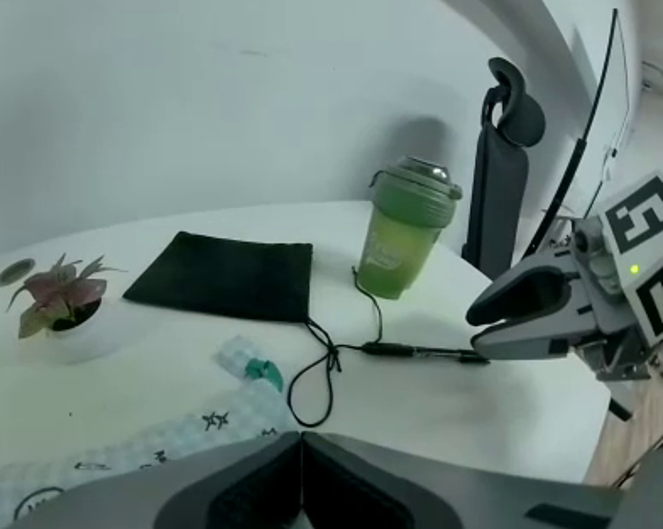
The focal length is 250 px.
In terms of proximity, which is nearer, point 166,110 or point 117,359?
point 117,359

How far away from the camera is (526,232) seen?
1.541 m

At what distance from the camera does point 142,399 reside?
0.455ft

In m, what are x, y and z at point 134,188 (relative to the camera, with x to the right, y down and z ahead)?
(-0.348, -0.152, 0.383)

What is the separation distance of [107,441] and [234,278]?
0.655 feet

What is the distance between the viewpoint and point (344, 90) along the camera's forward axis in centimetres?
53.1

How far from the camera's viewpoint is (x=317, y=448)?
81mm

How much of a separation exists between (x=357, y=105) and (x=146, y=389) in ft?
2.153

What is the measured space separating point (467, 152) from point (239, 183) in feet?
2.568

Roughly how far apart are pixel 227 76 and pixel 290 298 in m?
0.426

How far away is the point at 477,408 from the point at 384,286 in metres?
0.161

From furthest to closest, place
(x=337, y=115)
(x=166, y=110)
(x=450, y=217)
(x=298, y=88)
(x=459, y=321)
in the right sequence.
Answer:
(x=337, y=115), (x=298, y=88), (x=166, y=110), (x=459, y=321), (x=450, y=217)

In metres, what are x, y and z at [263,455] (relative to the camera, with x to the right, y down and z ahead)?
(-0.023, 0.066, 0.071)

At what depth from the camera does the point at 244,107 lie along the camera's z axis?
0.441 metres

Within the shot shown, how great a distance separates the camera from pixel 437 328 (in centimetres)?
27.5

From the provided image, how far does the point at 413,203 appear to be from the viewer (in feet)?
0.803

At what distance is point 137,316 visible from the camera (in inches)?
7.99

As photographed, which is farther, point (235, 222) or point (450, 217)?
point (235, 222)

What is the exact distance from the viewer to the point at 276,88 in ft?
1.495

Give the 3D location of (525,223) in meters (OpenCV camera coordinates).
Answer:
(1.228, -0.292, 1.465)

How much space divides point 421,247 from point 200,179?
413mm

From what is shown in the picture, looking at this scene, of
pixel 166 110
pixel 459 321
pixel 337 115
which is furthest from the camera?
pixel 337 115
